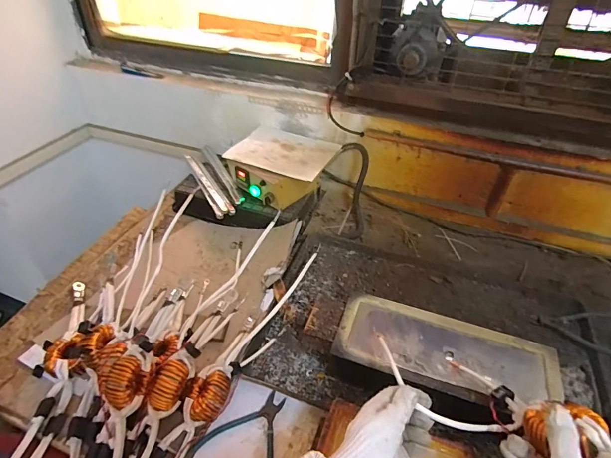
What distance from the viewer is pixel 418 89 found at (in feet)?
2.857

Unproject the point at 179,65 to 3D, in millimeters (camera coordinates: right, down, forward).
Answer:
(-400, -520, 1184)

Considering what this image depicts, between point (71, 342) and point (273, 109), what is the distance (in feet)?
2.428

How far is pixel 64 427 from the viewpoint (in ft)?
1.961

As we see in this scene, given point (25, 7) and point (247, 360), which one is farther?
point (25, 7)

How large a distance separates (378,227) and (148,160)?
115.8 cm

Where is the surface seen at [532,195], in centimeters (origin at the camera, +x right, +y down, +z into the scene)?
(55.9, -8.3, 92.0)

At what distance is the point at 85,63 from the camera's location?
50.51 inches

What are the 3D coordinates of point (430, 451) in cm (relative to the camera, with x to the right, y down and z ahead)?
(13.7, 24.5, 41.0)

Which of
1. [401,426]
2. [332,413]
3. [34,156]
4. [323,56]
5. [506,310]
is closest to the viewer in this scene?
[401,426]

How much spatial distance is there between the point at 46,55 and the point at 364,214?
1.275 metres

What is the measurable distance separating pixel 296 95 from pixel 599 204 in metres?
0.804

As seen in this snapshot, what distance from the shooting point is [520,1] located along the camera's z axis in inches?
29.29

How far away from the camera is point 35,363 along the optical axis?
0.700 meters

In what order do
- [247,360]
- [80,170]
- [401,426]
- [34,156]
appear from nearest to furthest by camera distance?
[401,426] → [247,360] → [34,156] → [80,170]

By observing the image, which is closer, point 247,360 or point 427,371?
point 427,371

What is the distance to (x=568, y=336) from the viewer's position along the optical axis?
711mm

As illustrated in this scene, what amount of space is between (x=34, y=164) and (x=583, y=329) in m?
1.542

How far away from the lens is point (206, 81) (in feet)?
3.822

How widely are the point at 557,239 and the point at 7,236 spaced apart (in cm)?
177.4

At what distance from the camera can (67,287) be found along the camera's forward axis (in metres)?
0.812

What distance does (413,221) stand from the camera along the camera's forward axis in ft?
3.308

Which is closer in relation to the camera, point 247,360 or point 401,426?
point 401,426
